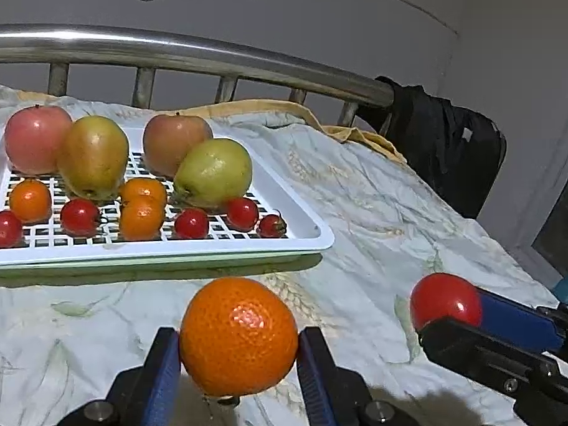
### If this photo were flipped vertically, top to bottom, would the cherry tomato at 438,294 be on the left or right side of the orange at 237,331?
Right

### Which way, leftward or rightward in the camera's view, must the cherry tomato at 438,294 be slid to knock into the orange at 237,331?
Leftward

